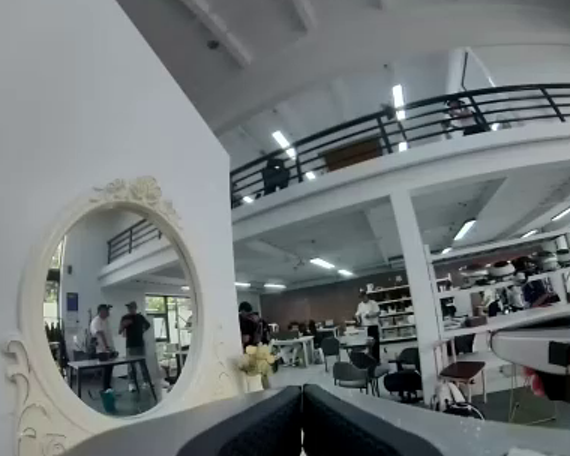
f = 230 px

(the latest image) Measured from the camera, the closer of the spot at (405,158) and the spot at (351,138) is the spot at (405,158).
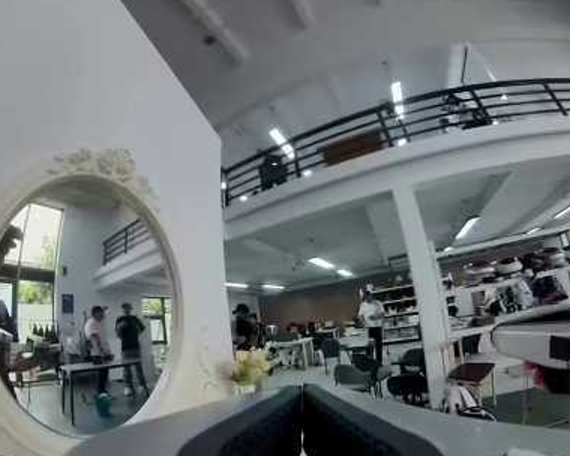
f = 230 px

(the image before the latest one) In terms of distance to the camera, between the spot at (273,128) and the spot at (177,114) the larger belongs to the spot at (273,128).
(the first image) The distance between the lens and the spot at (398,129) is 3.0 m.
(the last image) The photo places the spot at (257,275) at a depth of 4.8 m.
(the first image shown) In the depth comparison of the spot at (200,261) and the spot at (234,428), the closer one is the spot at (234,428).
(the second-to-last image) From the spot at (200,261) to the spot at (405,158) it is 2.5 m.
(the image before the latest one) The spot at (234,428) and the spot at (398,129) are 3.7 m apart.
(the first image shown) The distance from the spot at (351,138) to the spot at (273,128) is 2.1 m.
